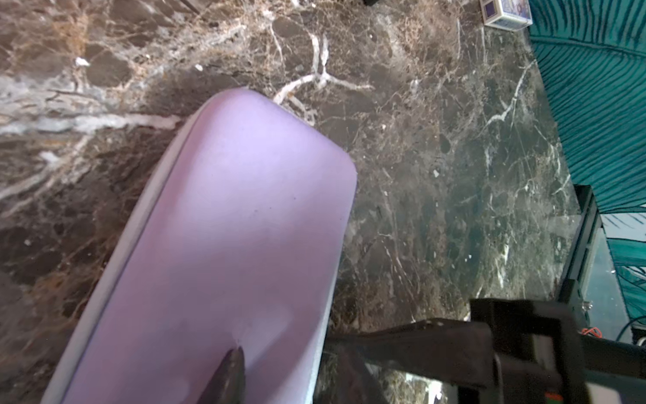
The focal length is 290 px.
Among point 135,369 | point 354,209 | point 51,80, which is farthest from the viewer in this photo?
point 354,209

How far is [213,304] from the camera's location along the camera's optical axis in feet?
0.269

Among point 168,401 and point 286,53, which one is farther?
point 286,53

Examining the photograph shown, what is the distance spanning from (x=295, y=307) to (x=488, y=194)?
0.905 feet

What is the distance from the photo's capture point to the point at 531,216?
375mm

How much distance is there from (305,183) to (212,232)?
3.9 cm

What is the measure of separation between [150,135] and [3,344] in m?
0.083

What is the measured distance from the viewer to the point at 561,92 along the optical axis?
511 mm

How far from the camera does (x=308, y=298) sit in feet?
0.337

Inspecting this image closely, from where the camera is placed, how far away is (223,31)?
0.464 feet

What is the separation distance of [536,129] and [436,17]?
0.761 ft

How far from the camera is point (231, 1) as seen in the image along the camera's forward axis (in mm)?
146

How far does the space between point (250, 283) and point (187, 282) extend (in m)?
0.019

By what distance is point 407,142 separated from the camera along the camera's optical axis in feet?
0.768

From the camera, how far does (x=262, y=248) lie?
94mm

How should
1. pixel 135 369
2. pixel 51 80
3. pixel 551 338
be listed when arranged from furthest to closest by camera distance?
pixel 551 338
pixel 51 80
pixel 135 369

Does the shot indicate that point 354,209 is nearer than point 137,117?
No

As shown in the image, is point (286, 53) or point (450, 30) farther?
point (450, 30)

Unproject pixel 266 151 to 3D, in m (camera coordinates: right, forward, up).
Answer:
(-0.020, 0.099, 0.017)

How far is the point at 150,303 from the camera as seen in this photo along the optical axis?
0.073 metres

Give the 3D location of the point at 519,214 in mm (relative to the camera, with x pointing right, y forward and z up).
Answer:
(214, 354, -13)

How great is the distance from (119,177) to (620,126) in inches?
25.64

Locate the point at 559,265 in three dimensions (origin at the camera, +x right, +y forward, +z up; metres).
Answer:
(0.300, 0.419, -0.076)
